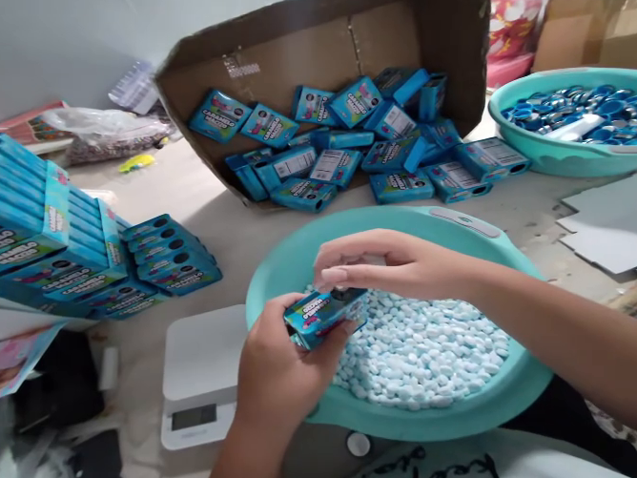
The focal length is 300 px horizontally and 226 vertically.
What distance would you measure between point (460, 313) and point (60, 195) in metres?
0.547

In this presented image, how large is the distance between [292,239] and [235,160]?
0.281 metres

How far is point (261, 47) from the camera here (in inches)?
18.74

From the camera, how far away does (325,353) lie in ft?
0.888

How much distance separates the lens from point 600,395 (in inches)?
9.22

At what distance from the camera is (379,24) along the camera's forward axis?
1.685 feet

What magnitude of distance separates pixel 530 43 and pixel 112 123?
5.103 ft

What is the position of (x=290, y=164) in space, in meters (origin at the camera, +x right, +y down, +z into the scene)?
(-0.053, -0.191, 0.565)

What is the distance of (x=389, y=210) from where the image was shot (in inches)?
15.65

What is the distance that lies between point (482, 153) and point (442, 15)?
317mm

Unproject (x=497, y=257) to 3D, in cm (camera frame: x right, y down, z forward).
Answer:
(19.7, 2.5, 34.4)

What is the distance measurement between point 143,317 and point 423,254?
0.470m

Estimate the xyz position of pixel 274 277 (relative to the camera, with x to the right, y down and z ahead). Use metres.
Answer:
(-0.053, 0.060, 0.372)

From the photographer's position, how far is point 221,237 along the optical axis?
0.568 meters

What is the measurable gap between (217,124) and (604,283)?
0.659 metres

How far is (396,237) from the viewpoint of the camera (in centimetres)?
23.0

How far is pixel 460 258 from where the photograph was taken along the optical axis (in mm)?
228

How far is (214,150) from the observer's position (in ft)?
1.872
